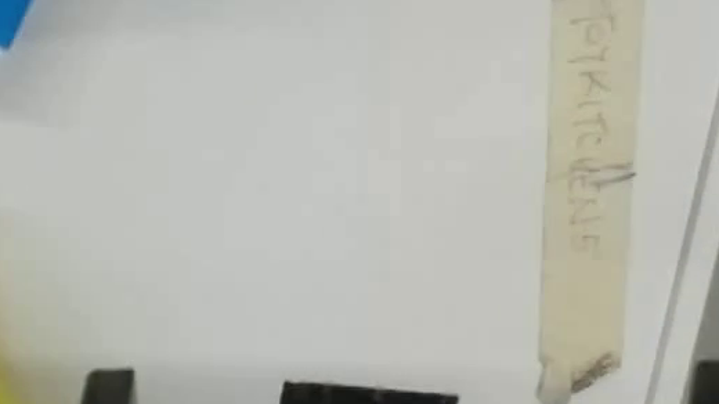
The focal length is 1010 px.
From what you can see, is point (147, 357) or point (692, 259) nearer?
point (147, 357)

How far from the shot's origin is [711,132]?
292 millimetres

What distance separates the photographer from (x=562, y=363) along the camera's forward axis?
0.965 feet

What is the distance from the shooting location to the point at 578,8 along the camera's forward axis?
0.892ft

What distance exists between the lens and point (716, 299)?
1.423 m

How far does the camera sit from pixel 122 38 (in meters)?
0.236

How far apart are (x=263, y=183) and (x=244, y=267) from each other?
22 mm

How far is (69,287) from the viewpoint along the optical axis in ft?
0.796

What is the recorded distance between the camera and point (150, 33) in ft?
0.779

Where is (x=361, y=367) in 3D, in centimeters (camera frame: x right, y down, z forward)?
(0.0, 4.5, 27.3)

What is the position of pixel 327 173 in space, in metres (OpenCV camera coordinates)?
(-0.009, -0.007, 0.259)

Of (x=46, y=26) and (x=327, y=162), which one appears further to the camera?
(x=327, y=162)

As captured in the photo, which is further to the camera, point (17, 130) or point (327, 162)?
point (327, 162)

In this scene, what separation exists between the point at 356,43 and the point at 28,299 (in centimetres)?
10.2

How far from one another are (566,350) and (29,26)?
0.170 meters

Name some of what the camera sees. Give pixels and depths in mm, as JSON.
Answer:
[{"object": "cabinet", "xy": [292, 140], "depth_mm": 254}]

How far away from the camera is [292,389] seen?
26.7 centimetres

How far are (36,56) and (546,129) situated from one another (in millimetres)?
132
